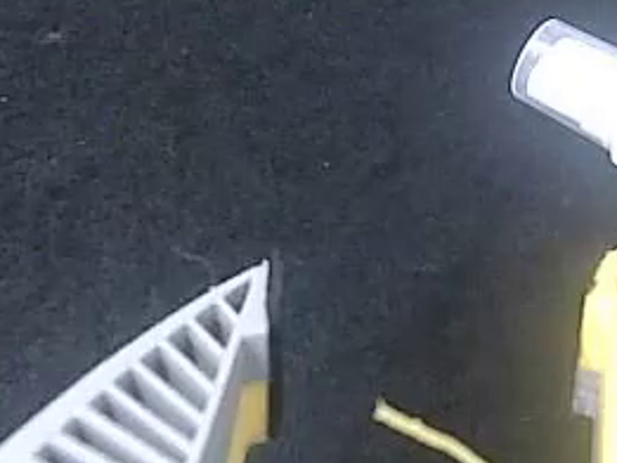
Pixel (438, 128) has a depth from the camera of 8.6 inches.
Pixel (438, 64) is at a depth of 8.8 inches.
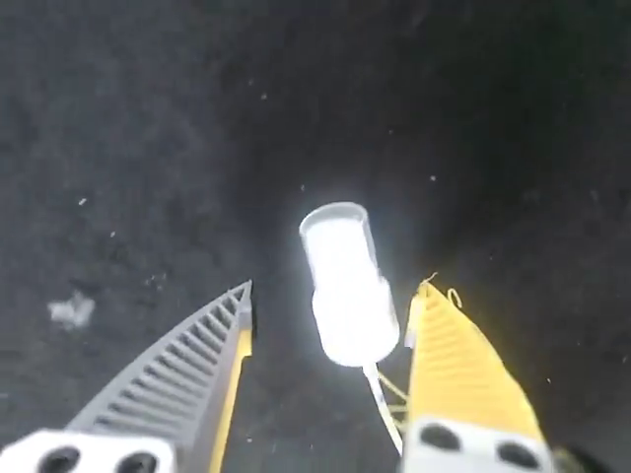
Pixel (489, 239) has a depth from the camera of 5.2 inches.
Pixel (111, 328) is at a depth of 5.7 inches.
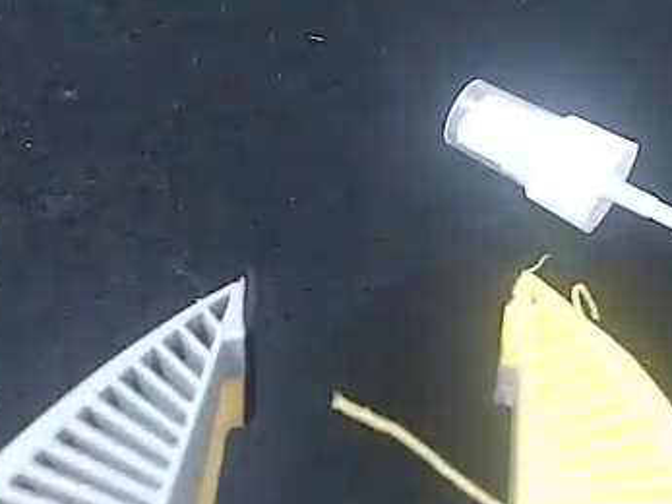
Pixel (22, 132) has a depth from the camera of 8.7 inches.
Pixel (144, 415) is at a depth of 4.0 inches.
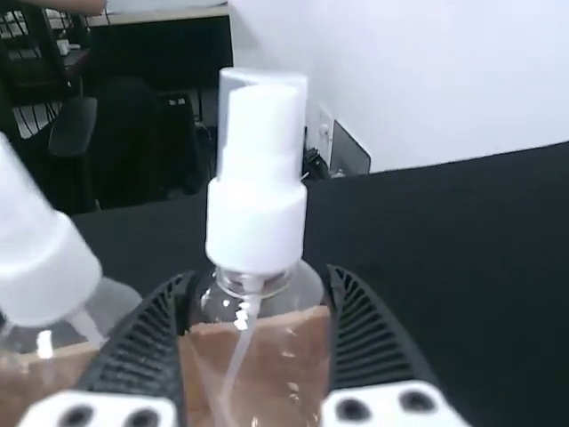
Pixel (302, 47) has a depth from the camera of 41.4 inches.
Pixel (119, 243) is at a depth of 10.0 inches.
